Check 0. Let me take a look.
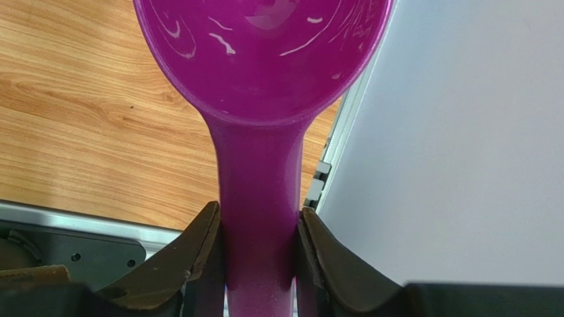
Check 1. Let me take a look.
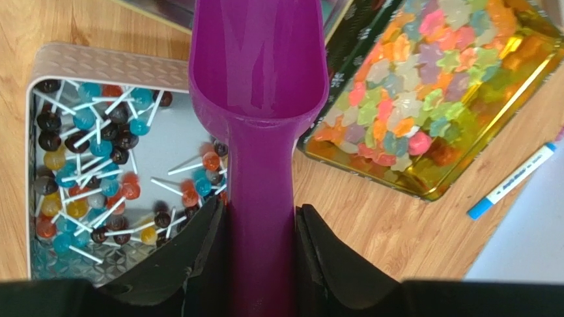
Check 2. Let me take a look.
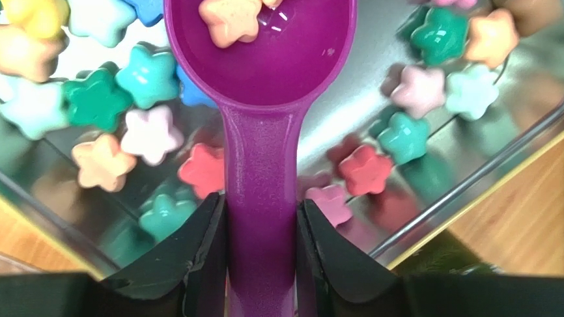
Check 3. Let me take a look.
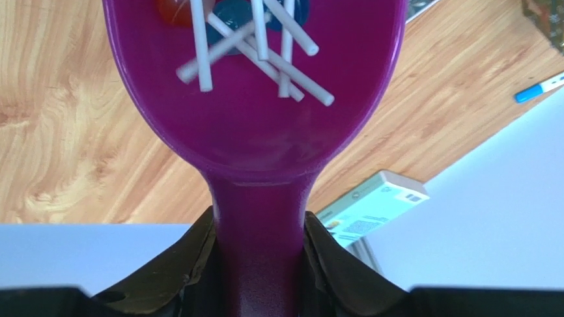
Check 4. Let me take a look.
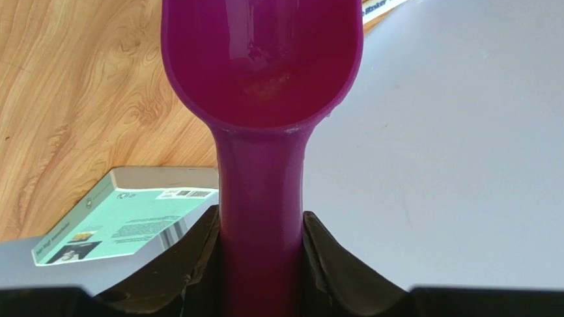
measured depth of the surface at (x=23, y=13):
20 cm
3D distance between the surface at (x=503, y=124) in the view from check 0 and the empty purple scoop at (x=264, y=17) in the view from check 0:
32 cm
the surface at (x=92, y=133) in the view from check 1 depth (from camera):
27 cm
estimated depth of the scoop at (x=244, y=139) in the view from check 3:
10 cm
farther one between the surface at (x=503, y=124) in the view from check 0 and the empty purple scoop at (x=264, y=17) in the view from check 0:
the surface at (x=503, y=124) in the view from check 0
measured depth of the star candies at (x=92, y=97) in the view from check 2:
15 cm
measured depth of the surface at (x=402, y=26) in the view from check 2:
18 cm
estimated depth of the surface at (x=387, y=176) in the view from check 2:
19 cm
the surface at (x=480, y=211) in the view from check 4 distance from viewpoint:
33 cm
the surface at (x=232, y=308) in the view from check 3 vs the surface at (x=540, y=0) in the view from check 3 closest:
the surface at (x=232, y=308) in the view from check 3
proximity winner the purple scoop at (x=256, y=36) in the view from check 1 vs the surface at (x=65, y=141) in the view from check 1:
the purple scoop at (x=256, y=36) in the view from check 1
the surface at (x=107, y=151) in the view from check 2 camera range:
16 cm
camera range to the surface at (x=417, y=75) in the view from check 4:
35 cm
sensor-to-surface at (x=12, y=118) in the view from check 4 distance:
26 cm
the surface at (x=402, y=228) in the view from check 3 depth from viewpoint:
73 cm
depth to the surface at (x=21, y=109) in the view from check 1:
27 cm
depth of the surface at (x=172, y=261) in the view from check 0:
9 cm
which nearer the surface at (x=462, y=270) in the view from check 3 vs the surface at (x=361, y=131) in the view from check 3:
the surface at (x=361, y=131) in the view from check 3
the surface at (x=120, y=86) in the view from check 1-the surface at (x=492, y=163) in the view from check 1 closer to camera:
the surface at (x=120, y=86) in the view from check 1
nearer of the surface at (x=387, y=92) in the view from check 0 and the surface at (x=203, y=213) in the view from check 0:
the surface at (x=203, y=213) in the view from check 0
